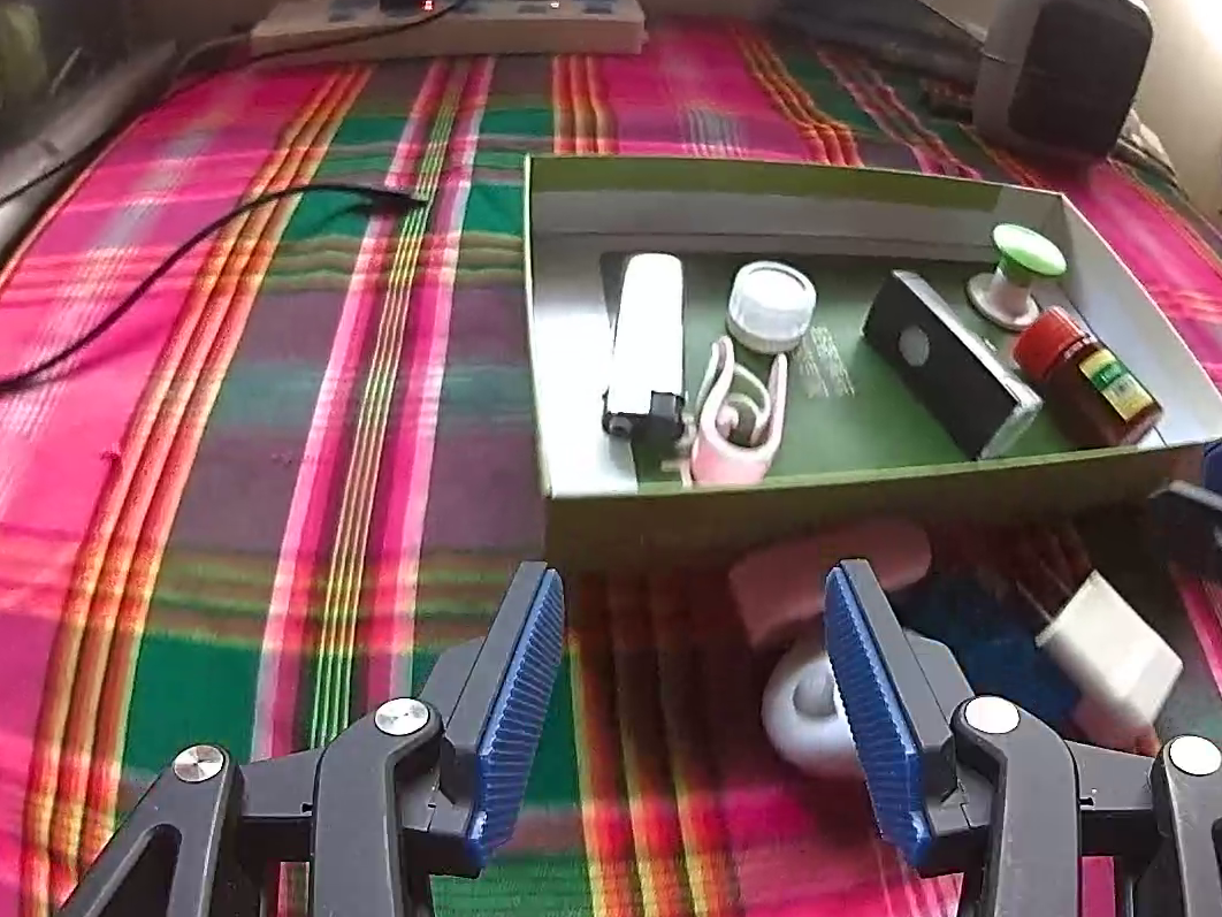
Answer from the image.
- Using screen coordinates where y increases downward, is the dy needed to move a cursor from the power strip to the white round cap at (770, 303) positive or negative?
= positive
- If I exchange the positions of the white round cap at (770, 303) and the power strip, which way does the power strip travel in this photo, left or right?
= right
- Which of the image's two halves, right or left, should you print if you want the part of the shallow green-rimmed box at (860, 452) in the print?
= right
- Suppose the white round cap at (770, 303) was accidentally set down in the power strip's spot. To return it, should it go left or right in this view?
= right
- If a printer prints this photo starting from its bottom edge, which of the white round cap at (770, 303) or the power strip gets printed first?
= the white round cap
